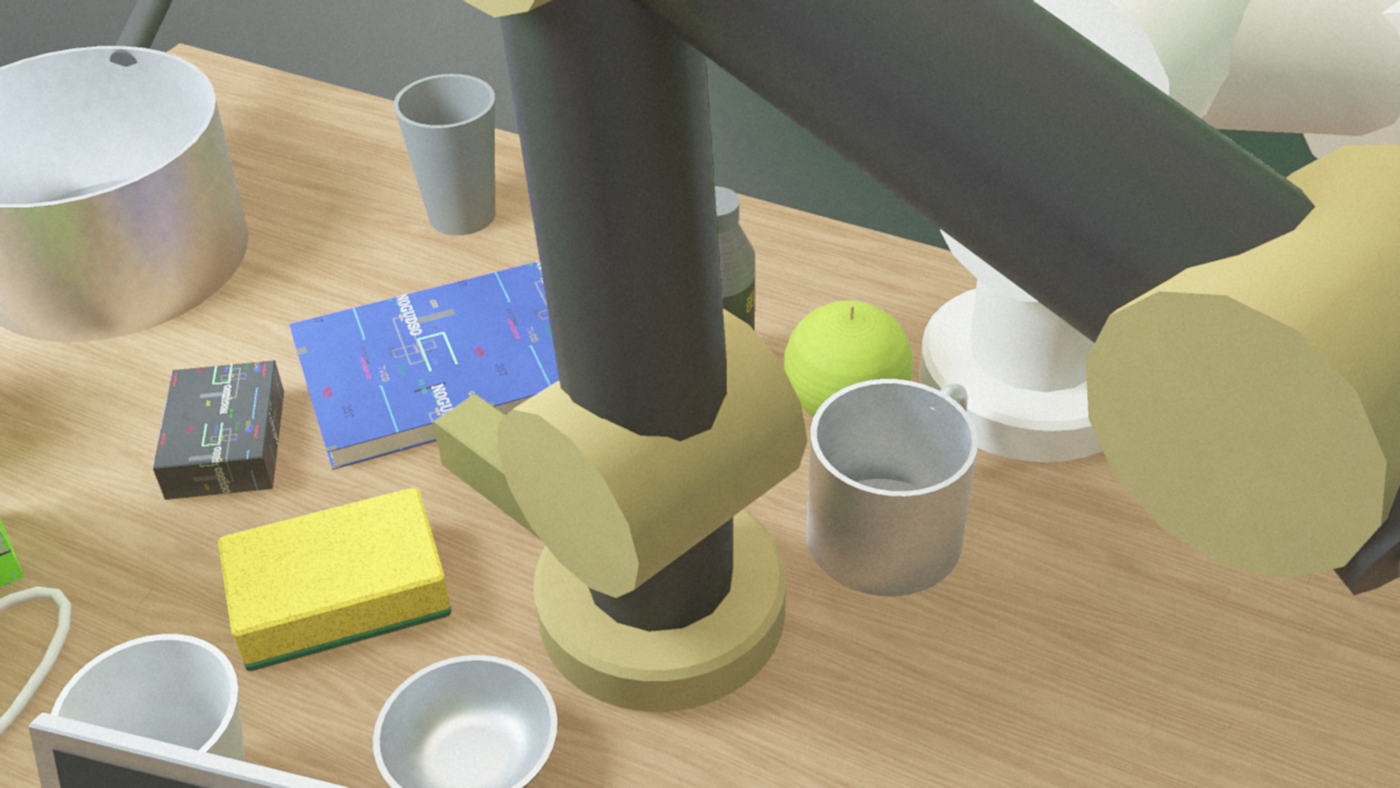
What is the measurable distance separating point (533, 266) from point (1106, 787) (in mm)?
522

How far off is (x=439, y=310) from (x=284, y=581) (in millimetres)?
258

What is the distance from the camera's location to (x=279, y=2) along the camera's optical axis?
274.6 centimetres

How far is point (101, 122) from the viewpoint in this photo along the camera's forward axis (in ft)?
3.650

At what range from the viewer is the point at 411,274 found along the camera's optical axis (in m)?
1.059

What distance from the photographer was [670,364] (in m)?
0.657

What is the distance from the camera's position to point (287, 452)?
92.8cm

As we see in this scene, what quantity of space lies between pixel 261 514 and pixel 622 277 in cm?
37.4

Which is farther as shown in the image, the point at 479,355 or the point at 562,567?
the point at 479,355

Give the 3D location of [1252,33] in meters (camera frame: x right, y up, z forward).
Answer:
(0.279, 0.182, 0.746)

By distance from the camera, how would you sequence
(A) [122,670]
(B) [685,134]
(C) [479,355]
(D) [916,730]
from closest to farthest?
(B) [685,134]
(A) [122,670]
(D) [916,730]
(C) [479,355]

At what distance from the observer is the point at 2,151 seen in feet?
3.546

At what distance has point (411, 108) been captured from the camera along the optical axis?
1.063m

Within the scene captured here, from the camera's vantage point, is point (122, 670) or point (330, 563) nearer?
point (122, 670)

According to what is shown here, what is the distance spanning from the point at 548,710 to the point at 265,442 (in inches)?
10.66

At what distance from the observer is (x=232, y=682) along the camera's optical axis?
0.701 m

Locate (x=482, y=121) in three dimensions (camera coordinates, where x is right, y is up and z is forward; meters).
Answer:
(-0.152, 0.190, 1.030)
